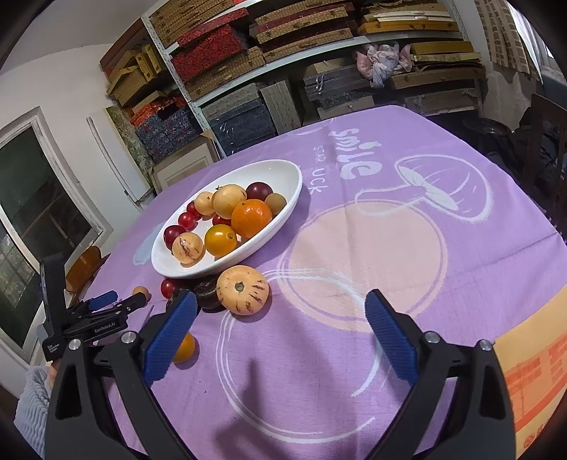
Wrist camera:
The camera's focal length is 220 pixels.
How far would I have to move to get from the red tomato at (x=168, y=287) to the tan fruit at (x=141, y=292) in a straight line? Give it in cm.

6 cm.

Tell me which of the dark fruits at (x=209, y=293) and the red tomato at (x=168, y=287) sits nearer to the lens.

The dark fruits.

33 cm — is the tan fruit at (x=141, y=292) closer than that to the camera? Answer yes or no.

Yes.

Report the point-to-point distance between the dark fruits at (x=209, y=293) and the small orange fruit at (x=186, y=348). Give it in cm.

6 cm.

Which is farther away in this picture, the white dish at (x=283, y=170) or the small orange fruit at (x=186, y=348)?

The white dish.

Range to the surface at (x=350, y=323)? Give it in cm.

15 cm.

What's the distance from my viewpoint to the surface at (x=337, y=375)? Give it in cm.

12 cm.

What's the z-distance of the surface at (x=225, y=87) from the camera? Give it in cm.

110 cm.

